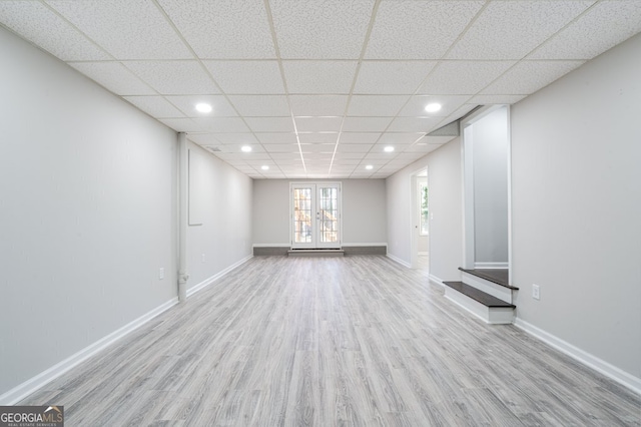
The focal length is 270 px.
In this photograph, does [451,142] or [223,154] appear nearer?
[451,142]

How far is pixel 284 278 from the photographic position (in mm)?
5199

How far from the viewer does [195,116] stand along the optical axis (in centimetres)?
316

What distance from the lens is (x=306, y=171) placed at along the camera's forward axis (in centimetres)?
703

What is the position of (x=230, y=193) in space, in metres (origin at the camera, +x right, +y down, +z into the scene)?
(-2.01, -0.44, 6.10)

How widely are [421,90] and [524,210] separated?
1611 millimetres

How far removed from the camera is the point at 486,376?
6.40ft

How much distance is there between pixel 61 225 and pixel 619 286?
4015 mm

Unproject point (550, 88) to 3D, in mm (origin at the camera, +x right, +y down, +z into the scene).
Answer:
(2075, -1125, 2461)

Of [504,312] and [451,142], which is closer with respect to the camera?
[504,312]

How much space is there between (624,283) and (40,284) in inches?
156

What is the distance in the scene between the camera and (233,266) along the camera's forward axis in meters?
6.24

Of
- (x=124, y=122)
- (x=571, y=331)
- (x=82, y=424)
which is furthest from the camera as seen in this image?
(x=124, y=122)

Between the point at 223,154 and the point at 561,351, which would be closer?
the point at 561,351

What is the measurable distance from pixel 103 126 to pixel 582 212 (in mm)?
4096

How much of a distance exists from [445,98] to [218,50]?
2145 millimetres

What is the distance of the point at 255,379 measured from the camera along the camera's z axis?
192cm

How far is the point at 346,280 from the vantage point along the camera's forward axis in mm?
5023

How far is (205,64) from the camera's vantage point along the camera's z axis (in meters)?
2.11

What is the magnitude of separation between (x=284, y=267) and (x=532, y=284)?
15.5 feet

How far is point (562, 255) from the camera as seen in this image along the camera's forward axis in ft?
7.68

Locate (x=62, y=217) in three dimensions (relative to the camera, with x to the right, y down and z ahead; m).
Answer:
(-1.92, 0.03, 2.03)

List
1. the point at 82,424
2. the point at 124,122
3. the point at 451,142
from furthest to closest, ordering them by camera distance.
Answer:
1. the point at 451,142
2. the point at 124,122
3. the point at 82,424
